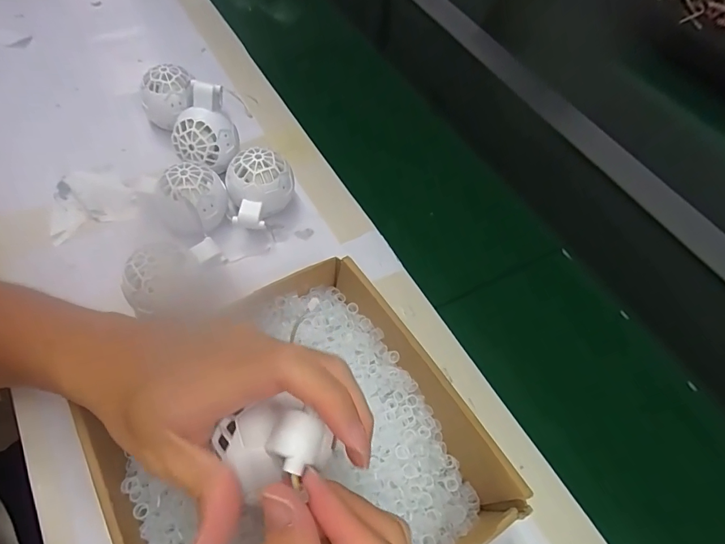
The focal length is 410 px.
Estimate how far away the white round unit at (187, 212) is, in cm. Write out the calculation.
Endpoints: (199, 164), (199, 262)
True size ~ 8.7 cm
Apparent size = 262 - 164 = 98 px
Depth = focal length * true size / apparent size = 410 * 8.7 / 98 = 36.4 cm
